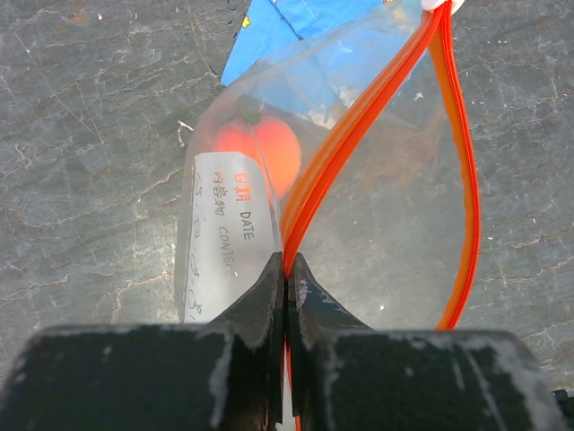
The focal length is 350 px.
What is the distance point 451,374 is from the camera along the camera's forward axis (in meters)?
0.03

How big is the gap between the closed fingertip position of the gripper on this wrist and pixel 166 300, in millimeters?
240

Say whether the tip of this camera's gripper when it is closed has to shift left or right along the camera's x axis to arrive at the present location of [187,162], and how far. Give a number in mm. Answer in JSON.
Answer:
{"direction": "left", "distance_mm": 101}

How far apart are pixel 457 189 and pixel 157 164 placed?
320 millimetres

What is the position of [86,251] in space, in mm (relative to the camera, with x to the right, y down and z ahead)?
(-198, 36, 334)

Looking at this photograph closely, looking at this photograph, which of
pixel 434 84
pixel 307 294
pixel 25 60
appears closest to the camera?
pixel 307 294

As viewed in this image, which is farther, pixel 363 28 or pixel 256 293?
pixel 363 28

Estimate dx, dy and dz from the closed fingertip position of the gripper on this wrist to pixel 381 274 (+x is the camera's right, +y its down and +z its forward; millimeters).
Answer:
(98, 45, 227)

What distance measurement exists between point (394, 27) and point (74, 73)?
1.067ft

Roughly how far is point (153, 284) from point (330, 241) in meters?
0.18

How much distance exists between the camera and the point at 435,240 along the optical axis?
384 millimetres

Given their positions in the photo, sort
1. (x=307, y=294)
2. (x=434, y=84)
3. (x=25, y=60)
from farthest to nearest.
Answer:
(x=434, y=84)
(x=25, y=60)
(x=307, y=294)

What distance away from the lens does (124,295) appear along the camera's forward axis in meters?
0.34

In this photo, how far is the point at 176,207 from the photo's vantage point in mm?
345

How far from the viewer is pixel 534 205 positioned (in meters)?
0.40

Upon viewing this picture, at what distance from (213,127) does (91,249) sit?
166mm

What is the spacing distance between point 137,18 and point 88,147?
13.4 cm

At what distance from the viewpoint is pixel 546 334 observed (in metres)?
0.41

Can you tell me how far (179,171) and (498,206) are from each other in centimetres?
35.0

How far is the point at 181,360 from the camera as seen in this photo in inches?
1.24

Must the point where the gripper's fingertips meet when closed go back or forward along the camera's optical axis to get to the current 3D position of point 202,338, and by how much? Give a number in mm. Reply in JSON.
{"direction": "back", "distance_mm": 116}

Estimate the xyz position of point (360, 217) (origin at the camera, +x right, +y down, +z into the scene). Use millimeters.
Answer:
(73, 3, 372)

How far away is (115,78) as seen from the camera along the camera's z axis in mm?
335

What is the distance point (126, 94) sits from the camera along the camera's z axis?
1.103 feet

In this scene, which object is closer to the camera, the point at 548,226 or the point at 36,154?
the point at 36,154

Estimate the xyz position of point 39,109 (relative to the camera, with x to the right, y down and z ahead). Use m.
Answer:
(-0.238, -0.100, 0.326)

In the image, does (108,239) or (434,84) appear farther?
(434,84)
